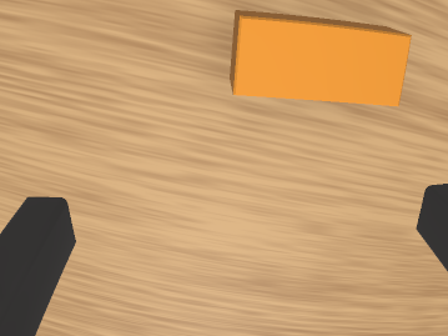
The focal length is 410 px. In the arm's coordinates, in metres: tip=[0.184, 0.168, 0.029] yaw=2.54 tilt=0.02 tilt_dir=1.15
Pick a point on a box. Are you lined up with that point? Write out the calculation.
Box: at (317, 59)
Spot straight below the gripper: (233, 117)
Error right in the picture ≈ 0.029 m
Error up in the picture ≈ 0.031 m
Picture right, in the arm's axes = (cos(yaw), sin(yaw)) = (cos(2.54), sin(2.54)) = (-0.824, 0.566)
Picture up, in the arm's axes = (-sin(yaw), cos(yaw)) = (-0.566, -0.824)
Move = error right × picture right + error up × picture up = 0.029 × (-0.824, 0.566) + 0.031 × (-0.566, -0.824) = (-0.041, -0.009) m
Target = tip + move = (0.184, 0.168) + (-0.041, -0.009) = (0.143, 0.159) m
Length of the move = √((-0.041)² + (-0.009)²) = 0.042 m
Lined up (within 0.02 m)? 0.042 ≥ 0.02, so no
